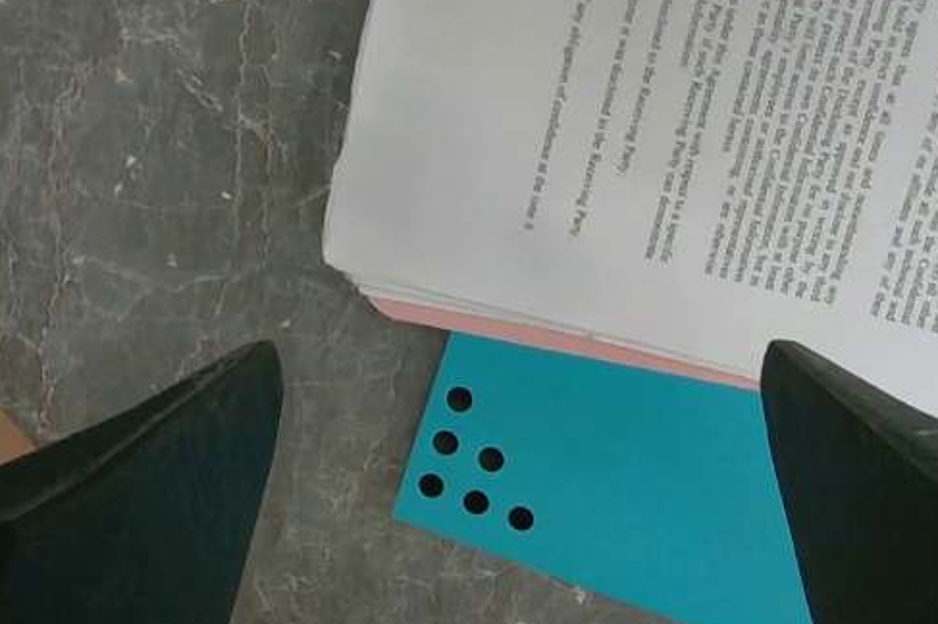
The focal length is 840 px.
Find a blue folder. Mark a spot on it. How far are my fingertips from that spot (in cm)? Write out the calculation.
Where the fingertips would meet: pixel (520, 359), depth: about 14.9 cm
Blue folder: pixel (588, 468), depth: about 25.5 cm
Forward = object depth - fingertip depth = 25.5 - 14.9 = 10.6 cm
Right of the fingertips: about 1.9 cm
Down from the fingertips: about 4.7 cm
Distance = sqrt(forward^2 + right^2 + down^2) = sqrt(10.6^2 + 1.9^2 + 4.7^2) = 11.7 cm
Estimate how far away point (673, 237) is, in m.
0.236
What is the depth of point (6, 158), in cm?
27.0
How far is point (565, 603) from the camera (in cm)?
28.8
